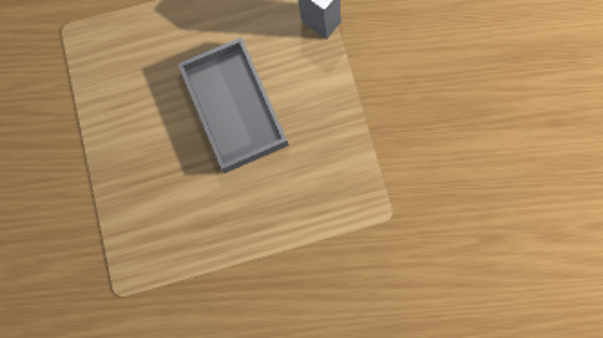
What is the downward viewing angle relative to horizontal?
77 deg
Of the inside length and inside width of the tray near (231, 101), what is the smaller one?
2.9 inches
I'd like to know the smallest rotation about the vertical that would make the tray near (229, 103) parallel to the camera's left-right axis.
67 deg
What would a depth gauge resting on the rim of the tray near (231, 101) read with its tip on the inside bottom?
0.9 inches
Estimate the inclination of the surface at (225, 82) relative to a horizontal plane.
0 deg
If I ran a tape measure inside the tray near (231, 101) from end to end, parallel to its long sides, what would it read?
5.3 inches
